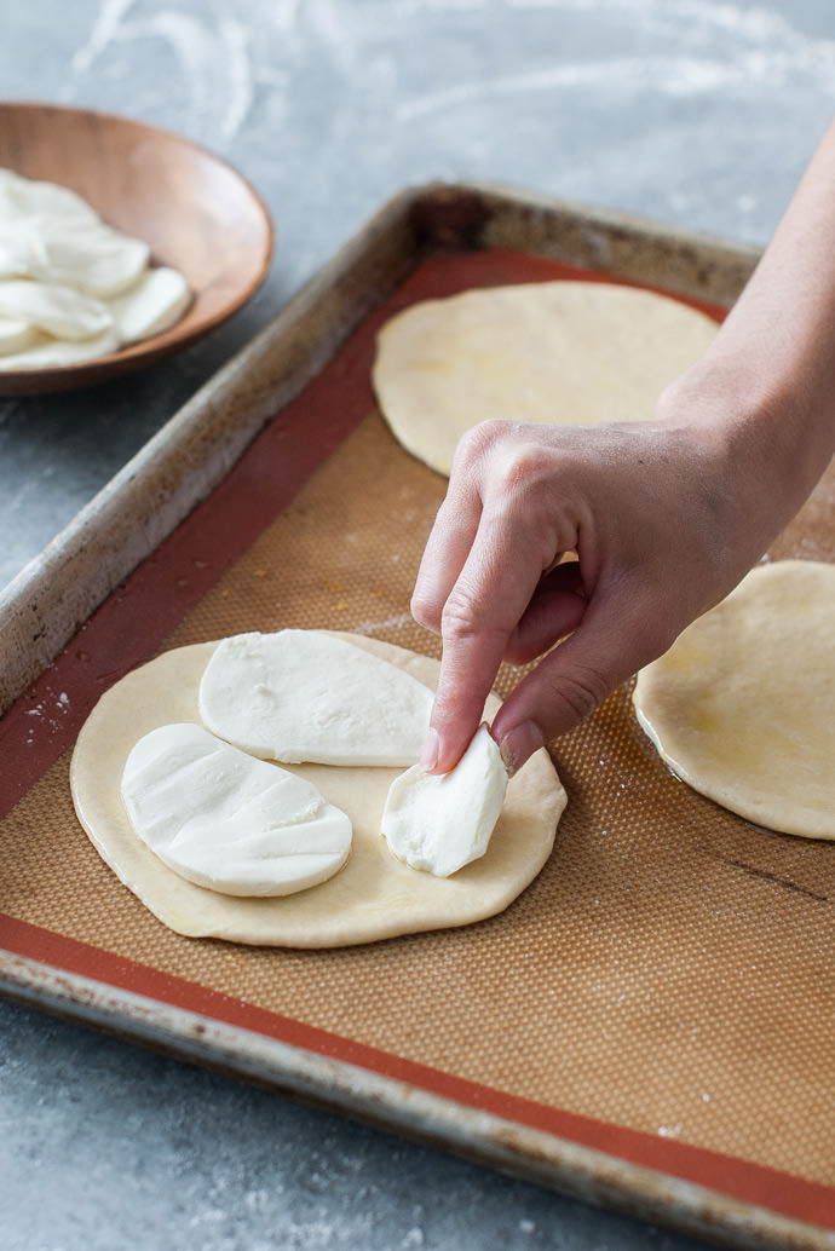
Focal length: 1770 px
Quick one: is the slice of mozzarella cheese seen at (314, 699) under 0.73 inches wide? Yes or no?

no

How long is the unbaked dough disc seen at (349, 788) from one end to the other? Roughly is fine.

6 inches

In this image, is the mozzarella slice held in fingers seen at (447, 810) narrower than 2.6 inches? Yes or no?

yes

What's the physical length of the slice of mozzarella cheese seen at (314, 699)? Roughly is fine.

3 inches

